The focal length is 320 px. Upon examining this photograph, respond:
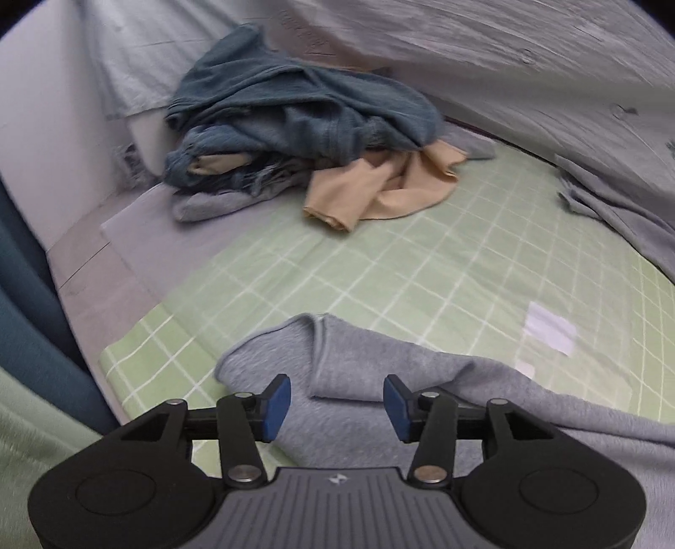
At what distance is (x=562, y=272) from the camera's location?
0.926 ft

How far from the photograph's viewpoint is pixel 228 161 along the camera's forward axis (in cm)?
33.2

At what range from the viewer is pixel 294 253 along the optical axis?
30.7cm

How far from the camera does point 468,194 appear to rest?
14.29 inches

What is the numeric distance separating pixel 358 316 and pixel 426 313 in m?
0.057

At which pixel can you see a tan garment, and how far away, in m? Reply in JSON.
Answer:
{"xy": [380, 186], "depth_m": 0.319}

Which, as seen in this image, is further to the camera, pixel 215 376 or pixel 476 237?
pixel 476 237

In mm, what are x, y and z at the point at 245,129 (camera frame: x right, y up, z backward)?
(-111, 220, -332)

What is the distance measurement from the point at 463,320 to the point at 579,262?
197 mm

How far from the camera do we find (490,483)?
0.053m

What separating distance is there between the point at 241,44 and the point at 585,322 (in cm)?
59.7

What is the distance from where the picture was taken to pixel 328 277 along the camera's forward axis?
11.25 inches

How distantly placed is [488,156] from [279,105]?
1.069 ft

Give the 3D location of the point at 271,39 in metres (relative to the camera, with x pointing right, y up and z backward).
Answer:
(-0.119, 0.495, -0.417)

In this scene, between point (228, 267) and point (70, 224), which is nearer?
point (228, 267)

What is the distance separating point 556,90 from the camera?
0.334 meters

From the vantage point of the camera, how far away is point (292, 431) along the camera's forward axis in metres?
0.197

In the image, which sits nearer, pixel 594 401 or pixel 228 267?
pixel 594 401
